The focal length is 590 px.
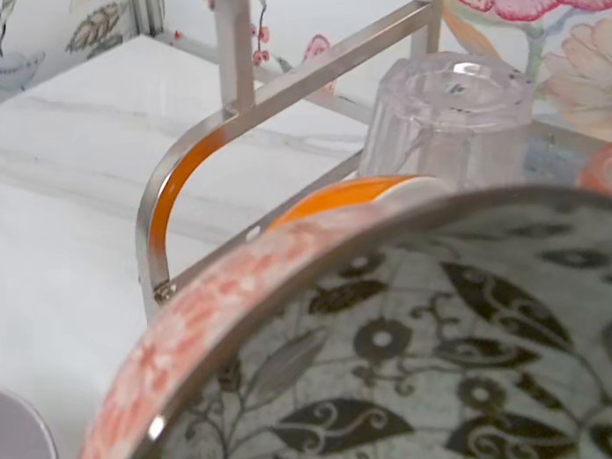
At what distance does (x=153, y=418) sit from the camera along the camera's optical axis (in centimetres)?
7.2

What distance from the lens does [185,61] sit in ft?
2.260

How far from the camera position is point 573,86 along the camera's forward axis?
0.524 metres

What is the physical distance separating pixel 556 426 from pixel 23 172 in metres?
0.498

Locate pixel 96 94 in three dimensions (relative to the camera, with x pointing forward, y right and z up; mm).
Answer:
(632, -227, 141)

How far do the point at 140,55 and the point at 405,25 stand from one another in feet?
1.346

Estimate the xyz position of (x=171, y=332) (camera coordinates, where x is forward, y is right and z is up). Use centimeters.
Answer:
(8.2, -1.8, -1.3)

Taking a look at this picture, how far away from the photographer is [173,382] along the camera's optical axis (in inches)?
2.89

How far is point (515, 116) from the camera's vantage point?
0.333m

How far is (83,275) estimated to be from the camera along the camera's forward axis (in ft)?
1.417

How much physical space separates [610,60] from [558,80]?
1.34 inches

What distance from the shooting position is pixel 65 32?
714 millimetres

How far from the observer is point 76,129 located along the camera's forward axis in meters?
0.579

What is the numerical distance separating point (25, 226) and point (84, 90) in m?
0.230

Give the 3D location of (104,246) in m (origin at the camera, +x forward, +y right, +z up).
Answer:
(0.456, -0.155, -0.015)

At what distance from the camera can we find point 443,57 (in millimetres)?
363

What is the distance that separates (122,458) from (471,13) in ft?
1.725
